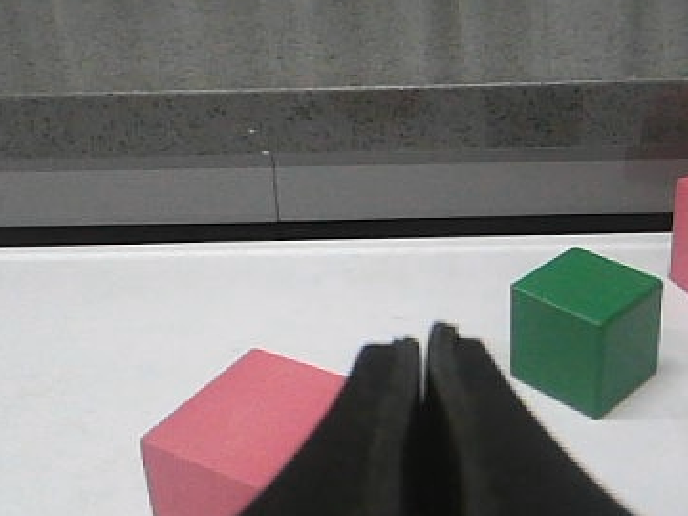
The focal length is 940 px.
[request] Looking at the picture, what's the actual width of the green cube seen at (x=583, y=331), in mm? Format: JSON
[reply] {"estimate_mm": 72}
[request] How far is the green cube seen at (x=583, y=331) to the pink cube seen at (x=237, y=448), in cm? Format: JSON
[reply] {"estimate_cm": 15.6}
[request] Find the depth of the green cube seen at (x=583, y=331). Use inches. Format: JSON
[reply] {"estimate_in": 15.4}
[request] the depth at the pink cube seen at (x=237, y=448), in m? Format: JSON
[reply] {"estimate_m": 0.304}
